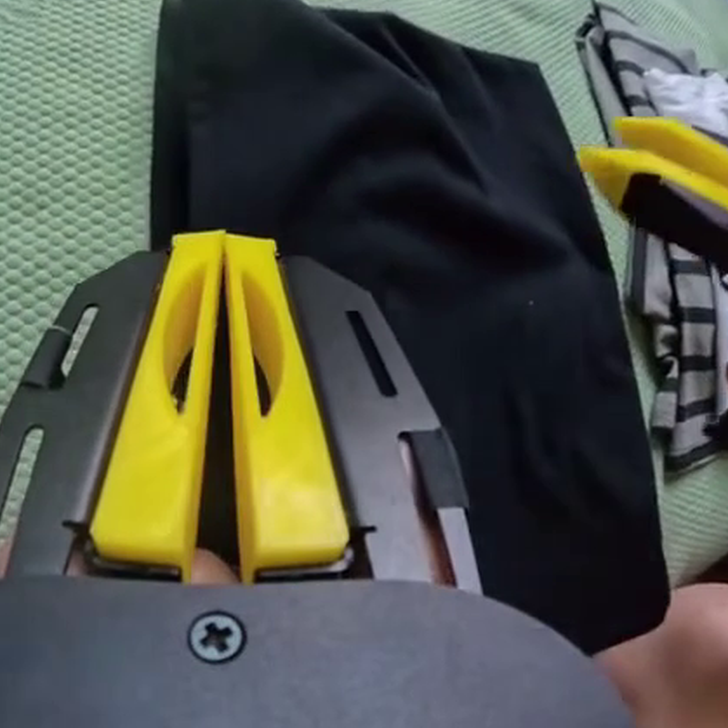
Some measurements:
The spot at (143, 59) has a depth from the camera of 229 millimeters.
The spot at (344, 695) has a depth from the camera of 52 millimeters.
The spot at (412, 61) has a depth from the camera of 313 millimeters.
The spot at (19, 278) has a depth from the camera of 193 millimeters.
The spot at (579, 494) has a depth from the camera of 333 millimeters.
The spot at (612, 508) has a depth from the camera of 346 millimeters.
